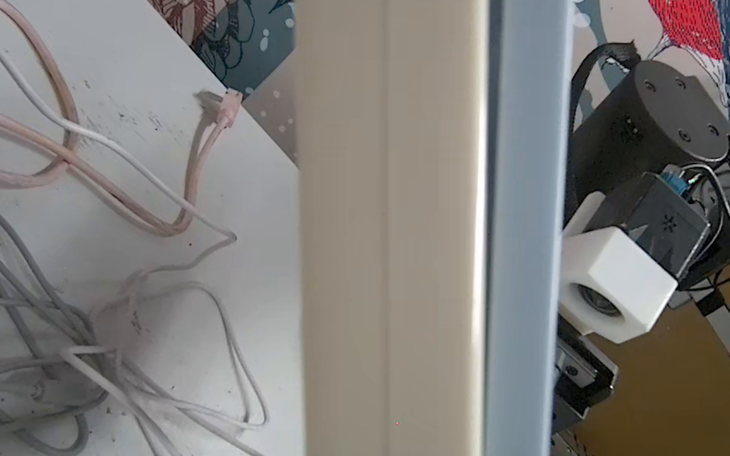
Pixel (3, 54) is at a depth of 48.1 cm.
Of the two, pixel (436, 166) and pixel (145, 423), the one nearest the camera is pixel (436, 166).
The scene depth at pixel (544, 301) is 6.2 cm.
The actual distance between pixel (54, 326) and pixel (544, 301) is close to 38.8 cm.
From the camera's viewpoint, the farther of pixel (501, 369) and pixel (54, 326) is pixel (54, 326).
The segment joining pixel (145, 423) and pixel (3, 54) has a length of 27.6 cm.
